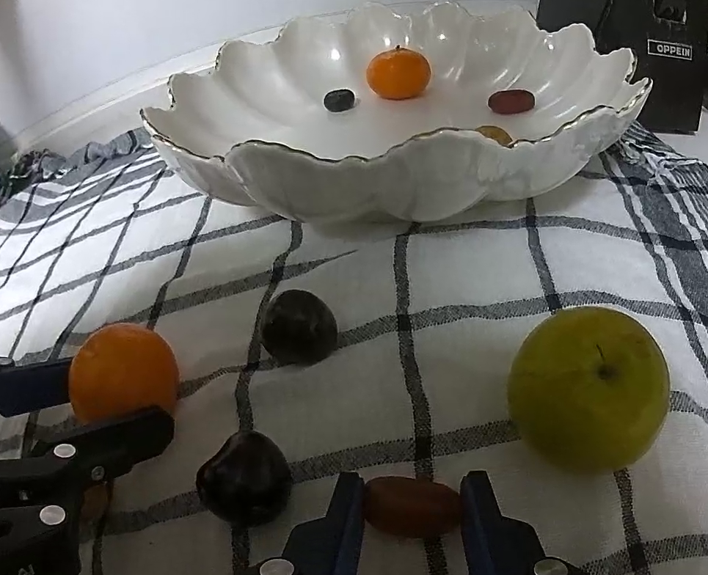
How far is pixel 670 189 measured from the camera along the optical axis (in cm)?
21.3

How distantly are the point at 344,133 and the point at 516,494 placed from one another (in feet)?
0.799

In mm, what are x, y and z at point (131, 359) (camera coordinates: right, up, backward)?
(-80, -22, -146)

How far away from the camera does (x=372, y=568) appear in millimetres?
110

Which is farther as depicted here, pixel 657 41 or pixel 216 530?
pixel 657 41

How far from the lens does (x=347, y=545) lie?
0.087 meters

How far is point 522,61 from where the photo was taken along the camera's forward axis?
0.941 feet

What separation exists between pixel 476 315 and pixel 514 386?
0.178ft

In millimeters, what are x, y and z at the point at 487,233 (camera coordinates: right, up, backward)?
(61, 26, -203)

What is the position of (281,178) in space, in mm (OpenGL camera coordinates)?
(-27, 40, -161)

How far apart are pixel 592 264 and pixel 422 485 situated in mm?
126

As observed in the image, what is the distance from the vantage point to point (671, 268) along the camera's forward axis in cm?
17.0

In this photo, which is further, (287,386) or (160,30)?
(160,30)

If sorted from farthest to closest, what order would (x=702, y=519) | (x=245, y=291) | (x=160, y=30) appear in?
(x=160, y=30) → (x=245, y=291) → (x=702, y=519)

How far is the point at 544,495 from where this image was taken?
0.378 ft

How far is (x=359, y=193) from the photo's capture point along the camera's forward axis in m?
0.167

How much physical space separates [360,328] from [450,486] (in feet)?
0.234

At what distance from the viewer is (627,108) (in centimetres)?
16.1

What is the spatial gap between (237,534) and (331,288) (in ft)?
0.348

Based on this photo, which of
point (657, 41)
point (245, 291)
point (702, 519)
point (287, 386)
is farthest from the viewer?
point (657, 41)

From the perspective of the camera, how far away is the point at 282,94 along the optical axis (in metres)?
0.326

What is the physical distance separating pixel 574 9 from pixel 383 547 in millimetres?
362

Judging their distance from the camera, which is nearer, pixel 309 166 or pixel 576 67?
pixel 309 166
